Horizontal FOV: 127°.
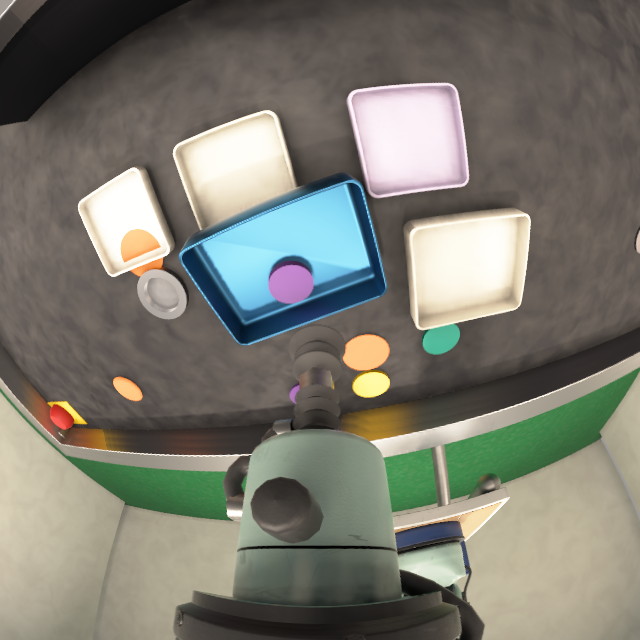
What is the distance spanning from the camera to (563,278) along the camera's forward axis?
0.297m

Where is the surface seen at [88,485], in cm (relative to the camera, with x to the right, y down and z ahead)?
(-360.8, 258.0, 293.6)

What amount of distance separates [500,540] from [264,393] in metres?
3.905

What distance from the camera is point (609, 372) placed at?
333 mm

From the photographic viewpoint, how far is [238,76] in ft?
0.602

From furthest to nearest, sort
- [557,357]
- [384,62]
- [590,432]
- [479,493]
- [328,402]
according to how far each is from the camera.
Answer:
1. [590,432]
2. [479,493]
3. [557,357]
4. [384,62]
5. [328,402]

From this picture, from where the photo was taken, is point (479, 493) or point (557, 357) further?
point (479, 493)

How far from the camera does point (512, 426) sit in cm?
198.9

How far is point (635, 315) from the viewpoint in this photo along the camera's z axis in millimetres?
333

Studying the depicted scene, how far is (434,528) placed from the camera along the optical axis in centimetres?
40.7

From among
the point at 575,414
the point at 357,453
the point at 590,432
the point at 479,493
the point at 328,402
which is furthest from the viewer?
the point at 590,432

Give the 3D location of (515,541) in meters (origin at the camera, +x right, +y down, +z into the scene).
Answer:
(2.373, 2.689, 2.184)

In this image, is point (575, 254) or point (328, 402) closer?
point (328, 402)

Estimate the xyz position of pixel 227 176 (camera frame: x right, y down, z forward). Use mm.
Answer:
(-86, -133, 236)

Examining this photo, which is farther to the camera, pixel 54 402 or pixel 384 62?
pixel 54 402

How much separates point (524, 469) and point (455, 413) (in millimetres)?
3782

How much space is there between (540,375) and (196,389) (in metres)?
0.558

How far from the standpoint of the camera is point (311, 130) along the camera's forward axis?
21.7 cm

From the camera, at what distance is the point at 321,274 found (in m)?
0.286

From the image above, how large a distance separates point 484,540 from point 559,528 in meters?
1.070

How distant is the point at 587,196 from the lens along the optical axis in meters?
0.228

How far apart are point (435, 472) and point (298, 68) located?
1.138m

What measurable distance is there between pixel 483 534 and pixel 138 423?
12.812 ft
